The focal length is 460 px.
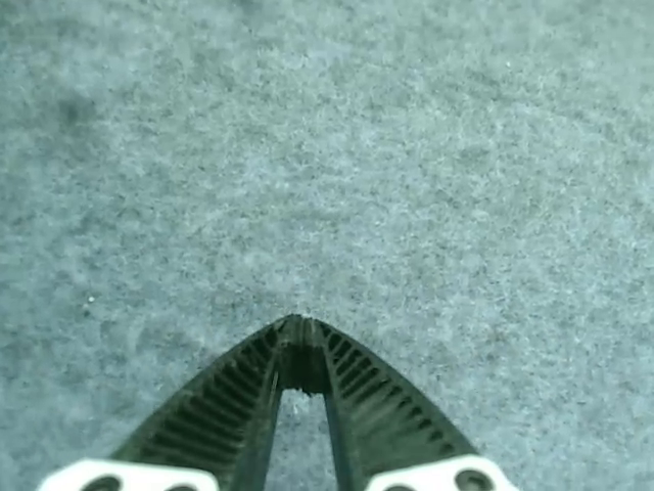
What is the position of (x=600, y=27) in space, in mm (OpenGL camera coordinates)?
(105, 88, -185)

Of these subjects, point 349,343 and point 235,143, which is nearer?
point 349,343

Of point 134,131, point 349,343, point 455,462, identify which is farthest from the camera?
point 134,131

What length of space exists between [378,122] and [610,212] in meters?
0.092

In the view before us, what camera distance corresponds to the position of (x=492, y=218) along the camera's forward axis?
0.523 ft

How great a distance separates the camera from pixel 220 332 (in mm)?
135

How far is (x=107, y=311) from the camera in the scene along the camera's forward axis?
0.427 feet

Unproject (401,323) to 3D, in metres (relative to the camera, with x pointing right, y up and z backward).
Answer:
(0.020, -0.024, -0.146)

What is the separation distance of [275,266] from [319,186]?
0.030 m

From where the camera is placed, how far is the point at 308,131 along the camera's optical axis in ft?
0.496

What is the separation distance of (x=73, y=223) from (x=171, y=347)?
0.148 feet

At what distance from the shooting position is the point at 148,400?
5.06 inches

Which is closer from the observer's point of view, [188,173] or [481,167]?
[188,173]

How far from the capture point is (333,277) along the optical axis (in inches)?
5.67

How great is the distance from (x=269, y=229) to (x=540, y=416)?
10.6cm

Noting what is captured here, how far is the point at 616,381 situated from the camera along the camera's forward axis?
0.158 metres

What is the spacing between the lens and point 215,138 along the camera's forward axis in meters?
0.145

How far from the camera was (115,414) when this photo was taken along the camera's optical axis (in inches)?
4.97

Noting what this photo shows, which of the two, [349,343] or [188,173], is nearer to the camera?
[349,343]

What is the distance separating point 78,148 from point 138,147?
0.054 ft

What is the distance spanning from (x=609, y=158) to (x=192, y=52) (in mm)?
154

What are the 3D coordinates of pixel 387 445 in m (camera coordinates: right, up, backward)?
(0.009, -0.036, -0.083)

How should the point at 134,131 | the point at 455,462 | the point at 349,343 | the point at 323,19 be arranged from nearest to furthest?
the point at 455,462, the point at 349,343, the point at 134,131, the point at 323,19
